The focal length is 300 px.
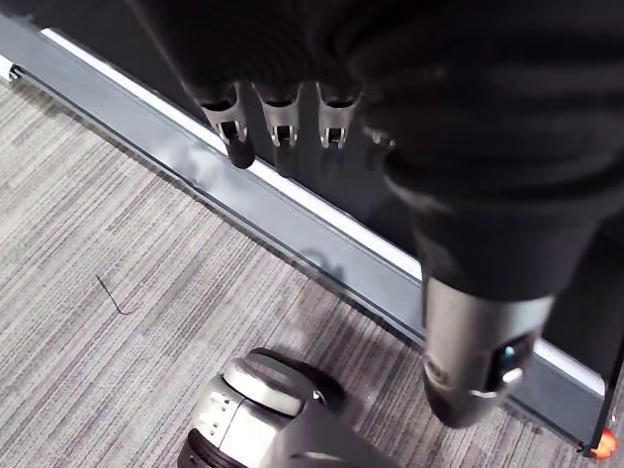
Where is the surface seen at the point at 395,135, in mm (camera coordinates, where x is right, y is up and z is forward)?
(19, 23, 70)

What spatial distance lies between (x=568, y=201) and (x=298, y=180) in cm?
41.9

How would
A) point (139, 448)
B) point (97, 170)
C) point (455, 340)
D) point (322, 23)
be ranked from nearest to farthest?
point (322, 23)
point (455, 340)
point (139, 448)
point (97, 170)

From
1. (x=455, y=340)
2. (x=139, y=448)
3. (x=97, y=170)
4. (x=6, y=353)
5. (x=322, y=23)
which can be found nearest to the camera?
(x=322, y=23)

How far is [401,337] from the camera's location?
0.52 m

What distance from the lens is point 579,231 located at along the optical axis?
0.219 feet

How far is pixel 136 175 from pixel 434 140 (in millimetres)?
692

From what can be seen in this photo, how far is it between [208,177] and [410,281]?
353mm

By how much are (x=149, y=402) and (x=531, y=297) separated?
60.2cm

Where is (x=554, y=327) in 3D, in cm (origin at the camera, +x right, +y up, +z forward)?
(33.5, -12.8, 40.2)

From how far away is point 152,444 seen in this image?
0.49m

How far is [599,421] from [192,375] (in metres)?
0.59

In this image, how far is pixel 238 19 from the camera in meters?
0.07

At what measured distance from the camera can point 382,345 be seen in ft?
1.71

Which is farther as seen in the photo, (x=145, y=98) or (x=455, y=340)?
(x=145, y=98)

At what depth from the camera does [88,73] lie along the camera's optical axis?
0.53 m

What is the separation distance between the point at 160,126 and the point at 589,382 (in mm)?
733

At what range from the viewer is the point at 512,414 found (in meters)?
0.47

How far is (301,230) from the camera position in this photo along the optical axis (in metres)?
0.45

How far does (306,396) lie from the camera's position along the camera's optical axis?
0.35 metres

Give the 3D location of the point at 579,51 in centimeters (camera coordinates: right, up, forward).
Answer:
(4.3, 2.9, 4.8)

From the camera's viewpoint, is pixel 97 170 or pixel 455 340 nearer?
pixel 455 340

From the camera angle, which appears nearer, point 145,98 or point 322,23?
point 322,23
